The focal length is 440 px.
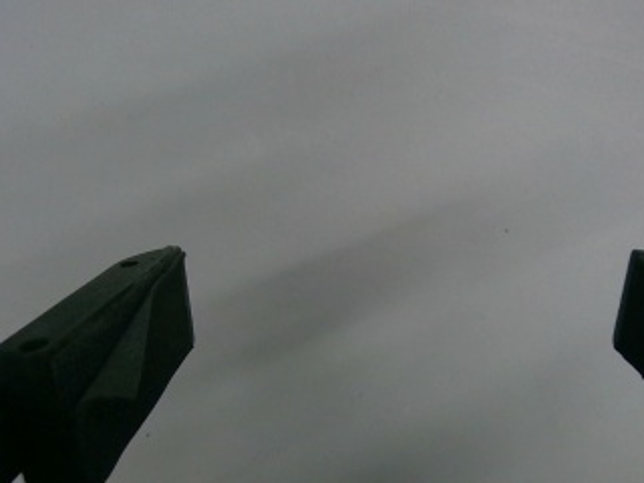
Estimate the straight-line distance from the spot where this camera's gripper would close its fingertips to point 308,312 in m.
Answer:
0.05

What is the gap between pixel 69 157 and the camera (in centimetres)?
15.2

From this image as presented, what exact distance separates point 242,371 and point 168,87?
3.95 inches

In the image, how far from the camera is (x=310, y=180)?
0.15 metres

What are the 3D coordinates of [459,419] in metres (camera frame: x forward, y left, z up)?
(0.150, -0.049, -0.063)

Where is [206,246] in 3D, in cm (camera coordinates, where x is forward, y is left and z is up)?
(15.1, 3.9, -0.2)

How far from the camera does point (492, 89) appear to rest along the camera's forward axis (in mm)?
161

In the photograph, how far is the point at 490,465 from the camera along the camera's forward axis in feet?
0.49

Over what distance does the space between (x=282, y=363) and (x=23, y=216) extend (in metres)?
0.10

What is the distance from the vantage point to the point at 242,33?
15.9cm

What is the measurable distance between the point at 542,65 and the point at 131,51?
151mm

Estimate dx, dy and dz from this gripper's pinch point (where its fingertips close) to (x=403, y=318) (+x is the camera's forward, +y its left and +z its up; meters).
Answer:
(0.040, -0.009, -0.020)

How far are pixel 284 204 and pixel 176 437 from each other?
0.277ft

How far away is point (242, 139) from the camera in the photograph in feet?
0.51

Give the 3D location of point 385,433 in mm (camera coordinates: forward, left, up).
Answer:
(149, -22, -66)

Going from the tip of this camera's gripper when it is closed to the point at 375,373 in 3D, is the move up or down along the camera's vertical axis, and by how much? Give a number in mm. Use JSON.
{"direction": "down", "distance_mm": 38}

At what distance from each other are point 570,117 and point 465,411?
0.12 metres

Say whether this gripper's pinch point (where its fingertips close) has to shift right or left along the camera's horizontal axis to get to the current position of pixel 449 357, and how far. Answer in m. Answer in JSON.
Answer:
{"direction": "right", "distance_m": 0.026}

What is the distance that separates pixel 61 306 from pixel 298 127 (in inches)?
4.17

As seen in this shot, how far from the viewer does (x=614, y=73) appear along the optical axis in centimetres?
16.4

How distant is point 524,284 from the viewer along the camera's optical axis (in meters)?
0.15

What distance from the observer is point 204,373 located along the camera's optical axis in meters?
0.15
